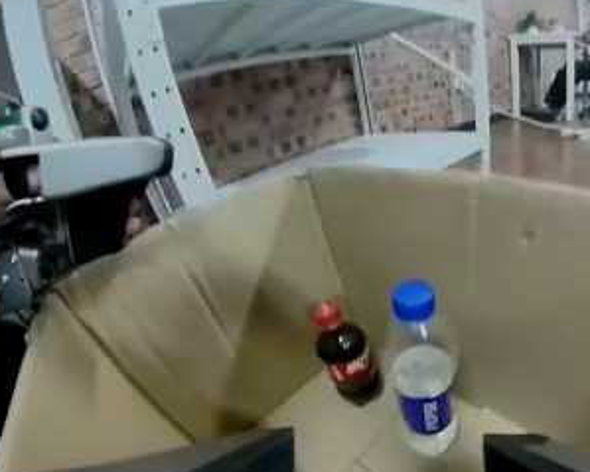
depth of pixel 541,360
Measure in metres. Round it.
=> 0.18 metres
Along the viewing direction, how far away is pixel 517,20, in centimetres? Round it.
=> 201 centimetres
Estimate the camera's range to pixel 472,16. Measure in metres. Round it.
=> 0.73 metres
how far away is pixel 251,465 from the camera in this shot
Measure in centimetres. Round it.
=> 6 centimetres
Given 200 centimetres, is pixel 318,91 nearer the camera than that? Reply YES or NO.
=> YES
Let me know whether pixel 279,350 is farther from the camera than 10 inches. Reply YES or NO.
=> YES
